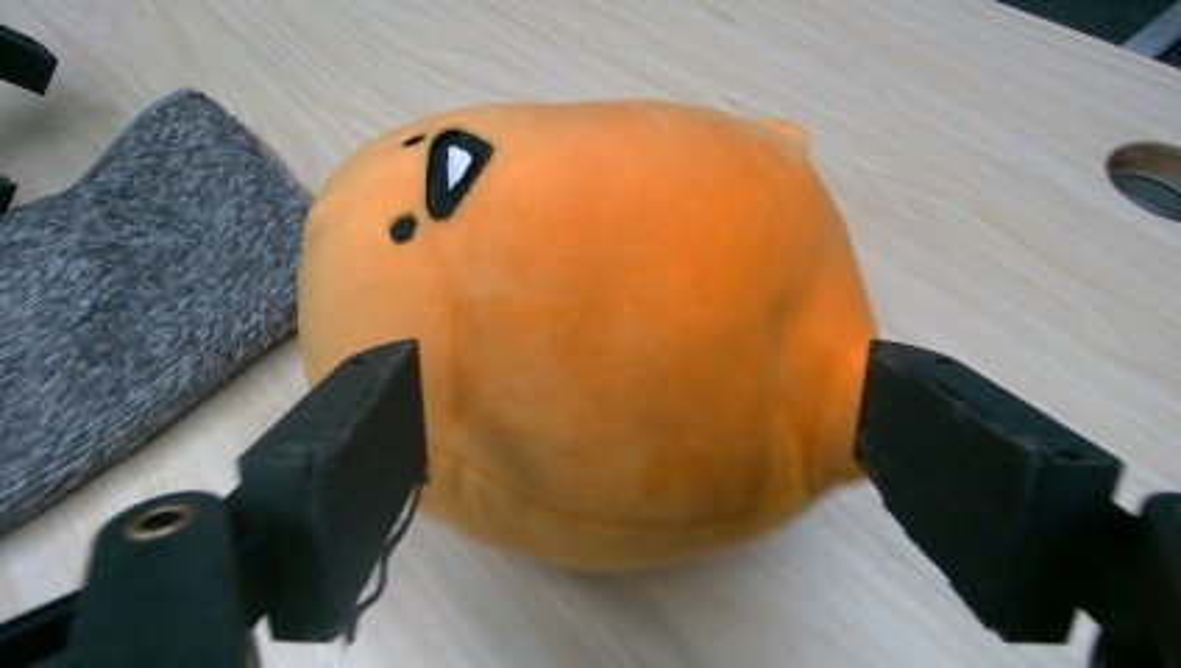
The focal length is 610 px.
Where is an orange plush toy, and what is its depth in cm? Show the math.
Location: (600, 251)
Endpoints: (302, 336), (873, 336)
Apparent size = 873 - 302 = 571 px
Real size ≈ 11.0 cm
Depth = focal length · real size / apparent size = 610 · 11.0 / 571 = 11.8 cm
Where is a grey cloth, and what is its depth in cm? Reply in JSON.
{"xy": [149, 257], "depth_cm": 22.1}
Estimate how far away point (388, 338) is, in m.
0.115
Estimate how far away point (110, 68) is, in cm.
32.5
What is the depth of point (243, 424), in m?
0.206
